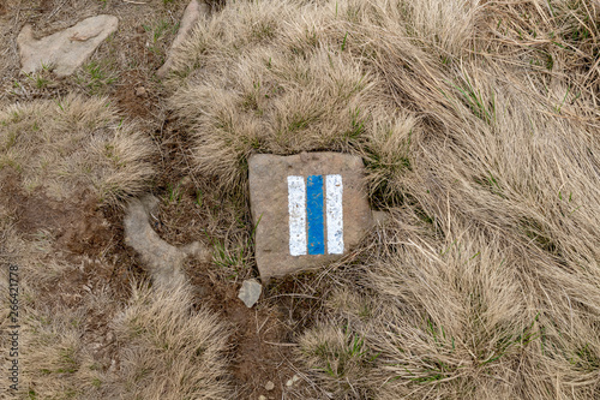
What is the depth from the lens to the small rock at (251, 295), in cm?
221.7
